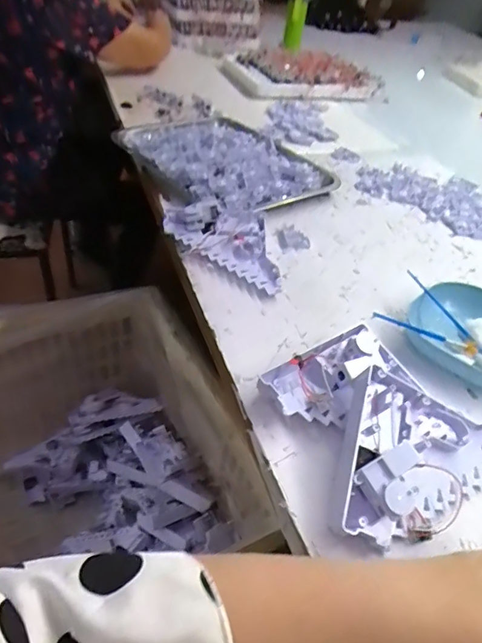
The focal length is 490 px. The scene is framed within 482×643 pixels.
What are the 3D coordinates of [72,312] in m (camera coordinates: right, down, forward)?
(-0.355, -0.020, 1.031)

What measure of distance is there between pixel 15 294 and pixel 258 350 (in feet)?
3.394

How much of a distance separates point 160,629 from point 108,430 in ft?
3.039

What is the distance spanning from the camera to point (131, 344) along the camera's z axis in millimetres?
1112

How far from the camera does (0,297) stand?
131.0 cm

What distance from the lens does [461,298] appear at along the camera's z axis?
55.4 cm

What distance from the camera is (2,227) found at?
119.6 cm

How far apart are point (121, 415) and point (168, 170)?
0.594 metres

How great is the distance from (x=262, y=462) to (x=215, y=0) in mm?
1629

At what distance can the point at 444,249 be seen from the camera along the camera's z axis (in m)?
0.702

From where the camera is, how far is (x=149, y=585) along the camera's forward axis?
241 millimetres

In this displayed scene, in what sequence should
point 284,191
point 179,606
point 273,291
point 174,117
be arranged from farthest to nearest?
1. point 174,117
2. point 284,191
3. point 273,291
4. point 179,606

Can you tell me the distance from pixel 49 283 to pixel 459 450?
1.155 m

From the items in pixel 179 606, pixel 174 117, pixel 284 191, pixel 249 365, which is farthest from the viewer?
pixel 174 117

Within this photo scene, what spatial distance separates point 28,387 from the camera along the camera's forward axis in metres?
1.018

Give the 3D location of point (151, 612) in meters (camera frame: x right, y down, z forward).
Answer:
(-0.042, 0.137, 0.230)

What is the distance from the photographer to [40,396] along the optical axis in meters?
1.048

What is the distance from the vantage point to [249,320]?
1.740 feet

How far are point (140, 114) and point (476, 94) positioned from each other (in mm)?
1047

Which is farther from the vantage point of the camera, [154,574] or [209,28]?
[209,28]

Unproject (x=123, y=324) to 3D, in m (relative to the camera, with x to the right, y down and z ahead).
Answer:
(-0.261, 0.007, 1.086)

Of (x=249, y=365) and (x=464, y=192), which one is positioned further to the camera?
(x=464, y=192)

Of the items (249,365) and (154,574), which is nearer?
(154,574)
